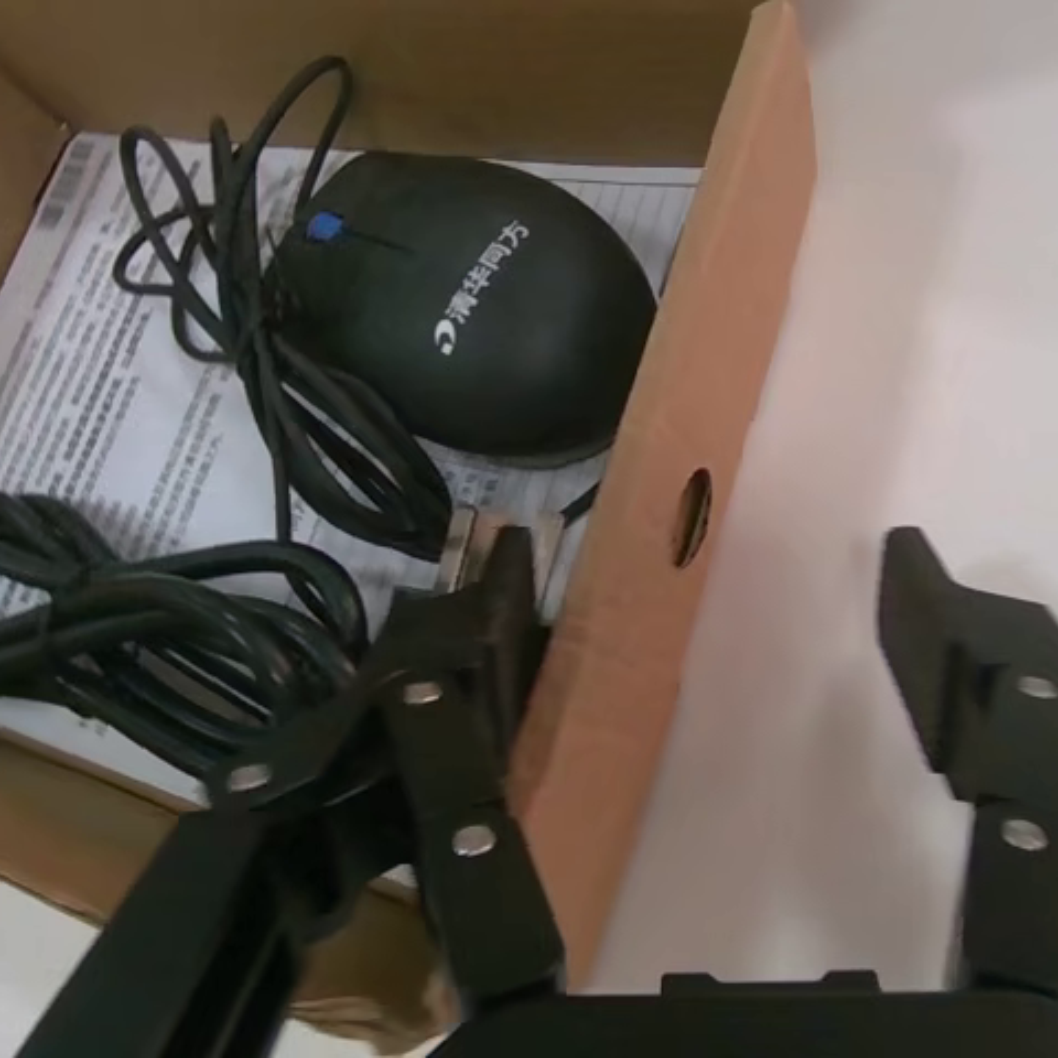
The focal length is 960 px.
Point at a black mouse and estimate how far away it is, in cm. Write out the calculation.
Pixel: (463, 285)
Edges: (416, 433), (505, 165)
Apparent span = √((505 - 416)² + (433 - 165)²) = 282 px
Physical span ≈ 5.9 cm
Distance = focal length × physical span / apparent span = 960 × 5.9 / 282 = 20.1 cm
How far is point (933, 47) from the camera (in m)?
0.210
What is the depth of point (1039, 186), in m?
0.196
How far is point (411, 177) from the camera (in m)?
0.206
